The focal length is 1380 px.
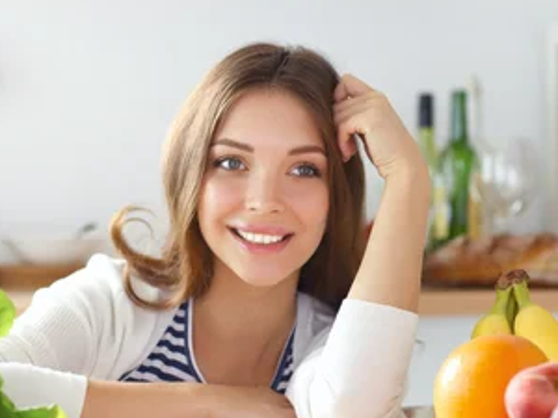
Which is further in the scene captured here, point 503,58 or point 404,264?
point 503,58

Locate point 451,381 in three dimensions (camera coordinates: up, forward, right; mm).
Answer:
(-129, 1029, 128)

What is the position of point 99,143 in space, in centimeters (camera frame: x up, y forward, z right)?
(12, 250, -32)

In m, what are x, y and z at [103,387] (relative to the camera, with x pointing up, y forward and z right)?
(-0.15, 1.18, -0.15)

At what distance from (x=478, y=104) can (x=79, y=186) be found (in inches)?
29.5

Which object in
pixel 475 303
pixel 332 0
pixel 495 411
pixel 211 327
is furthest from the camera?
pixel 332 0

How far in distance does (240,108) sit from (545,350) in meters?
0.43

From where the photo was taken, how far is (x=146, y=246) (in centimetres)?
249

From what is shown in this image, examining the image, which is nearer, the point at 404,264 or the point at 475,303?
the point at 404,264

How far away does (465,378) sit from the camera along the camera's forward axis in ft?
3.32

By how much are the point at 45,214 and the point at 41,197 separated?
1.2 inches

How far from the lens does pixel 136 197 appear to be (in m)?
2.51

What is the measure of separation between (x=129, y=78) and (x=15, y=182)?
0.28m

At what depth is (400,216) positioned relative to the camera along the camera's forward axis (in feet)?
4.35

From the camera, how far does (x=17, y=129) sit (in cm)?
248

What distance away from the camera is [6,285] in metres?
2.26

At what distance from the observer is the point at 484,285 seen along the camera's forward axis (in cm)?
222

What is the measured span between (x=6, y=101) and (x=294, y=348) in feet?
3.86

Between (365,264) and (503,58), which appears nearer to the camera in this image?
(365,264)

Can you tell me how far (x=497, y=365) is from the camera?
999 millimetres

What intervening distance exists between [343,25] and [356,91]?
117 cm

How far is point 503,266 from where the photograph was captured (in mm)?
2210

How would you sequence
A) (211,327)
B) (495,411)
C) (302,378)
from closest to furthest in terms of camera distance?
(495,411), (302,378), (211,327)
